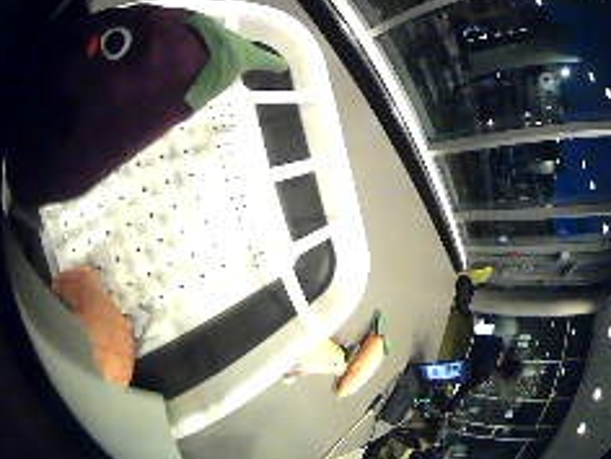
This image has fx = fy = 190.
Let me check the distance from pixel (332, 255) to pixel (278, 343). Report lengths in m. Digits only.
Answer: 0.115
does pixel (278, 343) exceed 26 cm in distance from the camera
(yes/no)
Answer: No
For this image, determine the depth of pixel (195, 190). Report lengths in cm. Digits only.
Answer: 15.4
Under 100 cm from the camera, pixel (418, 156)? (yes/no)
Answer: No
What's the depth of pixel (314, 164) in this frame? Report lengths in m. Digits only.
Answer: 0.170
